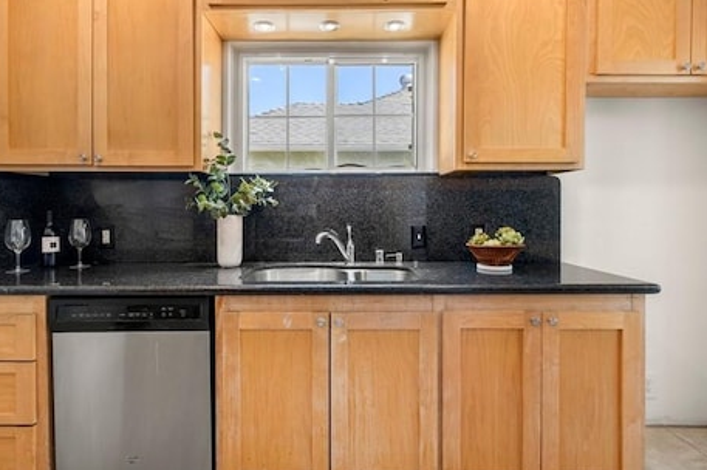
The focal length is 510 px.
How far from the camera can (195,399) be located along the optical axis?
6.45 ft

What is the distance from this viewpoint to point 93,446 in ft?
6.50

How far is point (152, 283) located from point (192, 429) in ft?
1.89

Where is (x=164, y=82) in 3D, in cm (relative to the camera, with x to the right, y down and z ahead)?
(-83, -67, 221)

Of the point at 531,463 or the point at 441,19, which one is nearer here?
the point at 531,463

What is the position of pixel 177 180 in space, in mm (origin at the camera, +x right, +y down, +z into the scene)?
(-918, -289, 2637)

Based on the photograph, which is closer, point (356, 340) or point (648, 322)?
point (356, 340)

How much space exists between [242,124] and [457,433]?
1851 millimetres

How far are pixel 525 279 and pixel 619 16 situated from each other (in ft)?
4.09

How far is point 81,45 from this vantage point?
85.9 inches

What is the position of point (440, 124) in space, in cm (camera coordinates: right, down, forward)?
(44, -57, 258)

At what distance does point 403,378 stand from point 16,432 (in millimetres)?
1472

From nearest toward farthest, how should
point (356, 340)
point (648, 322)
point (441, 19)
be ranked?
point (356, 340) → point (441, 19) → point (648, 322)

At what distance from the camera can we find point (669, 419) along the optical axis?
278 centimetres

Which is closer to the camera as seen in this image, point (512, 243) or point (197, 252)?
point (512, 243)

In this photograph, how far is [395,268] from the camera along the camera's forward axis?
255cm

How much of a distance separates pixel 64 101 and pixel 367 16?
140 cm

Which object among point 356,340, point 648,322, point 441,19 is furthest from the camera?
point 648,322

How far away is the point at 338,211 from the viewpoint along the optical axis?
2.66 meters

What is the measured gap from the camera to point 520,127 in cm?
221

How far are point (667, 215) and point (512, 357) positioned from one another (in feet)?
4.72

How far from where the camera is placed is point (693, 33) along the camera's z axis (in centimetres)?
221

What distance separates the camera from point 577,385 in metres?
1.95
